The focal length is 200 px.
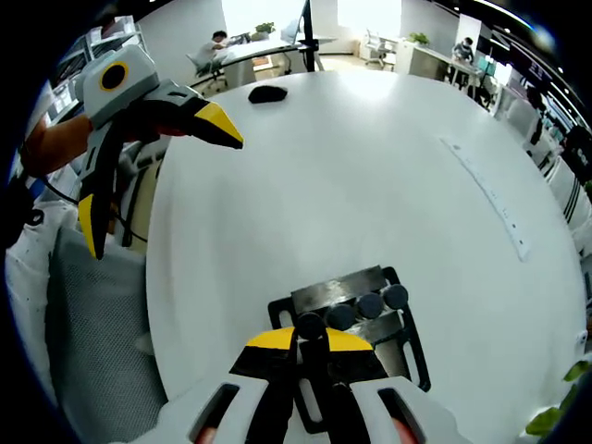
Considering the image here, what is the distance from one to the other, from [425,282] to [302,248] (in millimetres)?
148

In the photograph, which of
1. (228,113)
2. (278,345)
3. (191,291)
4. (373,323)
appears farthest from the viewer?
(228,113)

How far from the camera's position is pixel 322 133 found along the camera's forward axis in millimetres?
309

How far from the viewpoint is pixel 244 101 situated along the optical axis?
402 mm

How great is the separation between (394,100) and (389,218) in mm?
386

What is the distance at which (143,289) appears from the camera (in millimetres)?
207

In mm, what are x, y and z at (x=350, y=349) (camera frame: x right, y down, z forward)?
(21, 53, 80)

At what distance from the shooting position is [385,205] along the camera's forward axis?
0.236 m

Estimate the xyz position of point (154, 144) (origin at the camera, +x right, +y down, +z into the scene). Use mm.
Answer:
(-1058, -638, 956)

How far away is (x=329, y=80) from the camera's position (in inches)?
17.49

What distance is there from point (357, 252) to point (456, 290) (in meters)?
0.139

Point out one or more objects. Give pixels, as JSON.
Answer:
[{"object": "long white power strip", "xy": [494, 196]}]

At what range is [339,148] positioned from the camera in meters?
0.288

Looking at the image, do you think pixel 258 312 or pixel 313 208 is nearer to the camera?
pixel 258 312

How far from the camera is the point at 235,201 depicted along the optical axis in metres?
0.252

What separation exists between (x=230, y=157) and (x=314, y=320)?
0.289 meters

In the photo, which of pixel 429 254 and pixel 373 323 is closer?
pixel 373 323

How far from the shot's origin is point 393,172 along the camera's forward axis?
0.861 feet
